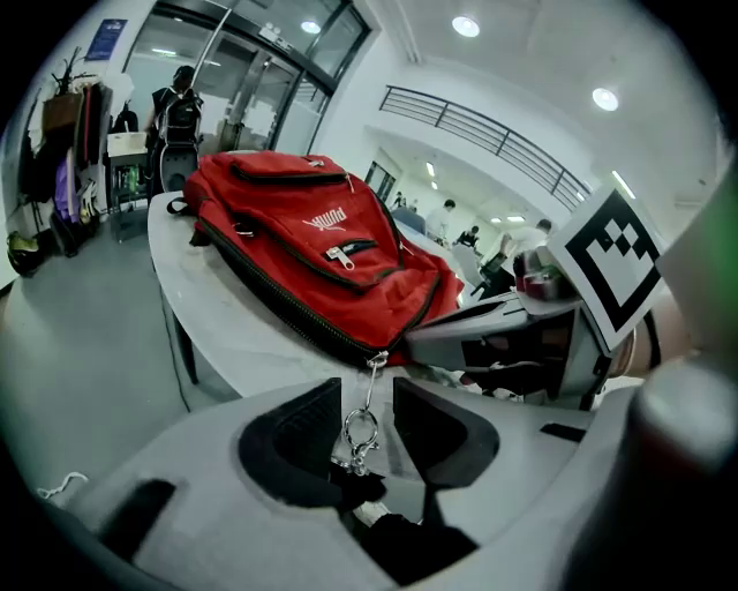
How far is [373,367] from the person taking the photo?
5.00 inches

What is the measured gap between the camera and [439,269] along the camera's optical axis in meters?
0.307

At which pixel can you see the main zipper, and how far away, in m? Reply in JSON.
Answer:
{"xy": [287, 305], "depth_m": 0.120}

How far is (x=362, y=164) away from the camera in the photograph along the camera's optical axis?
168.03 inches

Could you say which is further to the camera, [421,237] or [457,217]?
[457,217]

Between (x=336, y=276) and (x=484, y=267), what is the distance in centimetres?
267.7

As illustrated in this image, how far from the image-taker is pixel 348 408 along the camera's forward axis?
0.341ft

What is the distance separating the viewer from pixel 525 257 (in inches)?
4.10

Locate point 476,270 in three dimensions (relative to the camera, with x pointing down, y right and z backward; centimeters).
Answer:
(-22.5, 101.4, -147.6)

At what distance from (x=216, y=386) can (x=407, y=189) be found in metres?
6.802

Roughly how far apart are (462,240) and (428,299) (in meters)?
5.555

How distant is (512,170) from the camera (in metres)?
2.605

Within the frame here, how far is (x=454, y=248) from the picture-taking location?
1482 millimetres

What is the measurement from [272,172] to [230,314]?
190 millimetres

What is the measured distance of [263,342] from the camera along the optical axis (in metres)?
0.113

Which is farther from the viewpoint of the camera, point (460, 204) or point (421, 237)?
point (460, 204)

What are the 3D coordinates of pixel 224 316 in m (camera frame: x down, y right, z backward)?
(0.017, -0.111, -0.111)

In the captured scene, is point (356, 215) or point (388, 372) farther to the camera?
point (356, 215)
